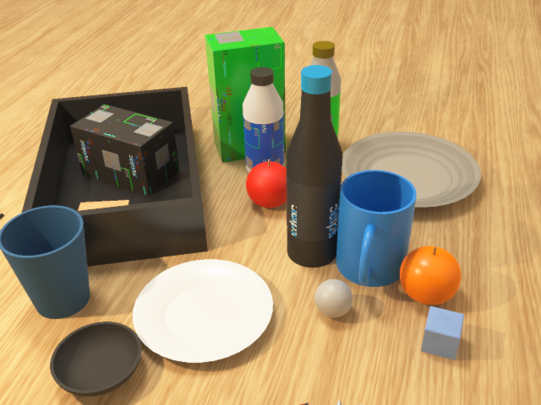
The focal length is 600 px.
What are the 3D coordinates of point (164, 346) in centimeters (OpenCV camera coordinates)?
(-10.5, 14.2, 59.6)

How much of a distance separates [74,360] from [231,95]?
40.5 centimetres

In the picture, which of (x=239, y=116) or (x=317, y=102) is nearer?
(x=317, y=102)

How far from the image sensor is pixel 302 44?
1.237 meters

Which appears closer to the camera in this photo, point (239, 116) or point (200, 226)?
point (200, 226)

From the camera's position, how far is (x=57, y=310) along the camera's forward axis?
0.636 metres

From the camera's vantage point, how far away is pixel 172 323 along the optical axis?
2.071 feet

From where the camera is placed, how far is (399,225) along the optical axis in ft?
2.057

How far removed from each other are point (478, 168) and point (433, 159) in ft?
0.227

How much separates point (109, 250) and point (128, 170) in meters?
0.144

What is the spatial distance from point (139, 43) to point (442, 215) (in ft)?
2.546

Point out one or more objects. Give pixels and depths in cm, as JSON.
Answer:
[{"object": "cup", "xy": [51, 271], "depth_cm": 59.5}]

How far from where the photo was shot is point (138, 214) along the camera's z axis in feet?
2.228

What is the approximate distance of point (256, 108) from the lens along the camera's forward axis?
78.1 centimetres

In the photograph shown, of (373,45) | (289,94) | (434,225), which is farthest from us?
(373,45)

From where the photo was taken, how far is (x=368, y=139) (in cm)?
89.1

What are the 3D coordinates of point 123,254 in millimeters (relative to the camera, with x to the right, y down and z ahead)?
(-172, 61, 709)

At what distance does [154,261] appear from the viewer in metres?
0.715
